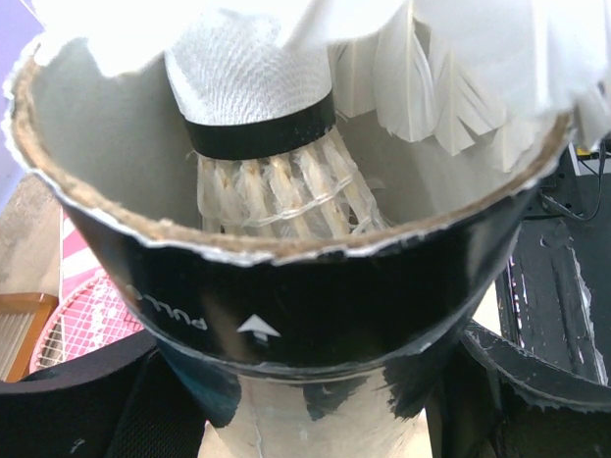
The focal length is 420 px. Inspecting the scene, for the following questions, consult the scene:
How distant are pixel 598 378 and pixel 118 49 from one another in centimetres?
41.5

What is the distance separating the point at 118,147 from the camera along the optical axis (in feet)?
0.257

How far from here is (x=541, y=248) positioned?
0.408 metres

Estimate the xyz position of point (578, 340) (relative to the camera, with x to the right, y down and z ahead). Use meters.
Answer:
(0.247, 0.101, 0.354)

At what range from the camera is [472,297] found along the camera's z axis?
0.208 ft

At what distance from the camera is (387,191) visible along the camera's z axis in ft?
0.361

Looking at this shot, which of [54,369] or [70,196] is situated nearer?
[70,196]

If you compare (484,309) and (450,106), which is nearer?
(450,106)

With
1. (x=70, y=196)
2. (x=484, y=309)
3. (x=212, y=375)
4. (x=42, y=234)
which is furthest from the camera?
(x=42, y=234)

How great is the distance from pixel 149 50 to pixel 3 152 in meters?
0.786

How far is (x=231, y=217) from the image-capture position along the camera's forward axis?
0.092 meters

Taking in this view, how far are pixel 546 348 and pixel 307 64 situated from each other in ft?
1.250

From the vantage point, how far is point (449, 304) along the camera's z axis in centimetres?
6.0

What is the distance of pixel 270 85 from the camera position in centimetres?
8.1

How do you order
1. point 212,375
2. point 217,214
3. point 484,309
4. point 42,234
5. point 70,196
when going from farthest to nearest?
point 42,234, point 484,309, point 217,214, point 212,375, point 70,196

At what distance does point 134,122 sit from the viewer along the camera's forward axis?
0.081 m

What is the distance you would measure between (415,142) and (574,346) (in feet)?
1.175

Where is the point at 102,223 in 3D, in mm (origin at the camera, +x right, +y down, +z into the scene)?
(-23, -1, 51)

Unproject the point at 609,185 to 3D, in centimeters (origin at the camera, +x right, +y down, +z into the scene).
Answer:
(32.7, -4.7, 41.7)

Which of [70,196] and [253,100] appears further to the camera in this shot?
[253,100]

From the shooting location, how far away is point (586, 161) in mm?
439

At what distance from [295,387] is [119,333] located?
45.7 centimetres

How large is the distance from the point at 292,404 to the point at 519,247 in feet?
1.345
